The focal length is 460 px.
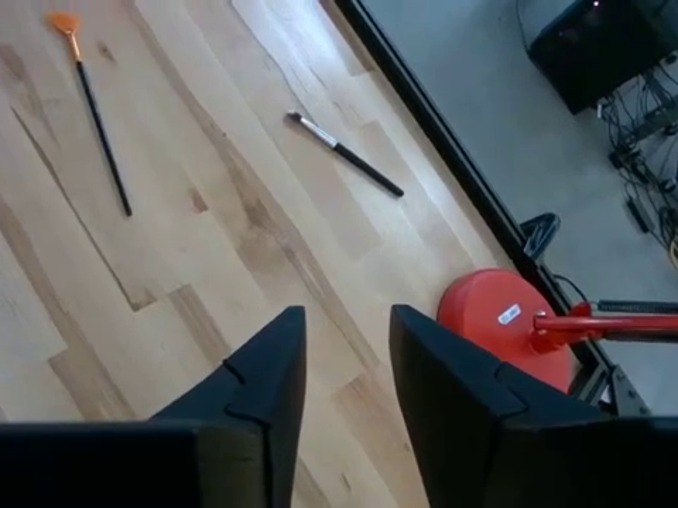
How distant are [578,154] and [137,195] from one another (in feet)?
8.403

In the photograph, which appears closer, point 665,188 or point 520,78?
point 520,78

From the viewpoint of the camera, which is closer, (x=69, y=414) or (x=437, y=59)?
(x=69, y=414)

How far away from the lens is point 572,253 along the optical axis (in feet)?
6.845

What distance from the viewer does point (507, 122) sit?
2223mm

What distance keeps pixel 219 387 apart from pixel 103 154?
0.316m

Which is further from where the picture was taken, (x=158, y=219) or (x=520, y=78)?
(x=520, y=78)

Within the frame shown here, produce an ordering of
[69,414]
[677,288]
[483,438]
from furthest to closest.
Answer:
[677,288], [69,414], [483,438]

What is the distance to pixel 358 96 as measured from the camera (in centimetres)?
48.2

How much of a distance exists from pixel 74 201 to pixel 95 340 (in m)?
0.098

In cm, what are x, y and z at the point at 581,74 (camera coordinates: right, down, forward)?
(125.8, -93.8, 244.2)

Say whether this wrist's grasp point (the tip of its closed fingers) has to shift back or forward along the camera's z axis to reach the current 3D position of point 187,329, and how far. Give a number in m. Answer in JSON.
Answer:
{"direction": "forward", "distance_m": 0.202}

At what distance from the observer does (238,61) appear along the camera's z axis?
0.419 meters

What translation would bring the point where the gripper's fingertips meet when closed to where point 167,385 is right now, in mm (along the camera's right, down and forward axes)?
(-116, 68, 183)

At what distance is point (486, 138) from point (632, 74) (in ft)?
2.867

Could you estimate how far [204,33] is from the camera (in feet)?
1.351

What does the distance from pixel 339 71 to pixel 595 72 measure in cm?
243.0

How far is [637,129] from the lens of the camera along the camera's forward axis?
102.61 inches

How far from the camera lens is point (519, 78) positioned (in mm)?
2433

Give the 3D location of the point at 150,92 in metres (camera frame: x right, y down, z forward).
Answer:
(-0.153, -0.131, 0.363)

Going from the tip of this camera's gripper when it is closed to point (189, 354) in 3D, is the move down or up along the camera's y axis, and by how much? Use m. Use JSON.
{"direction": "down", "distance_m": 0.051}

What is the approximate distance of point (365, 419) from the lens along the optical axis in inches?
13.96

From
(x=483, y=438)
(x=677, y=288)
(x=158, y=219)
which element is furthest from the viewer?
(x=677, y=288)

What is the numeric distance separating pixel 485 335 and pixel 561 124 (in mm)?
2418

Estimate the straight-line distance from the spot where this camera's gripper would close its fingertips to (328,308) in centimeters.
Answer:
26.5

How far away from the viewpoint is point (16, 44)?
32.1cm

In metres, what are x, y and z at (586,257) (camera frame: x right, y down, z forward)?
(1.111, 0.016, 2.121)
